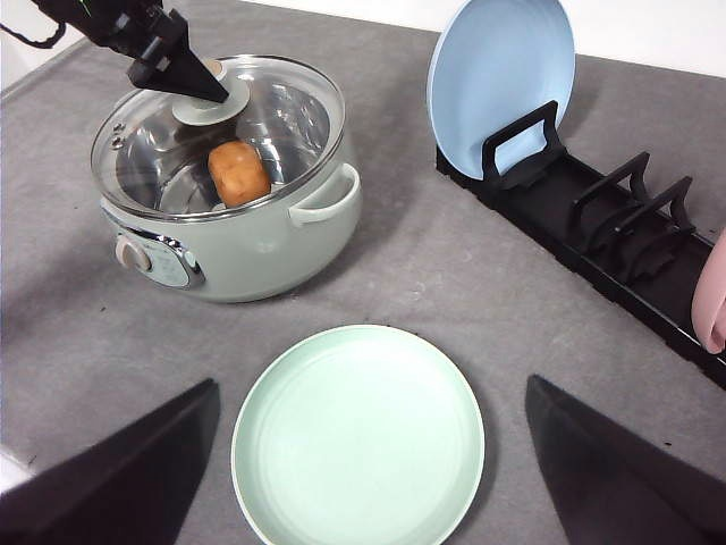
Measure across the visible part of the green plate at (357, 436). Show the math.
Actual size ≈ 20.1 cm
Edge pixels: (233, 434), (483, 434)
Size in pixels = 483 - 233 = 250 px
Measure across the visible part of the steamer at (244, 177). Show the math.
Actual size ≈ 22.4 cm
Edge pixels: (103, 213), (346, 152)
Size in pixels = sqrt((346 - 103)^2 + (213 - 152)^2) = 251 px
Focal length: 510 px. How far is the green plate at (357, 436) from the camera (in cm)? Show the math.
Distance from the camera = focal length * actual size / size in pixels = 510 * 20.1 / 250 = 41.0 cm
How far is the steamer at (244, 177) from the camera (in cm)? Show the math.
Distance from the camera = focal length * actual size / size in pixels = 510 * 22.4 / 251 = 45.5 cm
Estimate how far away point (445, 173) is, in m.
0.621
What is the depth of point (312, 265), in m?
0.498
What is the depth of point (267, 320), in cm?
51.4
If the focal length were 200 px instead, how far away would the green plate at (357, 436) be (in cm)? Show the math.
Distance from the camera = focal length * actual size / size in pixels = 200 * 20.1 / 250 = 16.1 cm
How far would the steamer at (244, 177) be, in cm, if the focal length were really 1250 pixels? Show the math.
Distance from the camera = focal length * actual size / size in pixels = 1250 * 22.4 / 251 = 111.6 cm
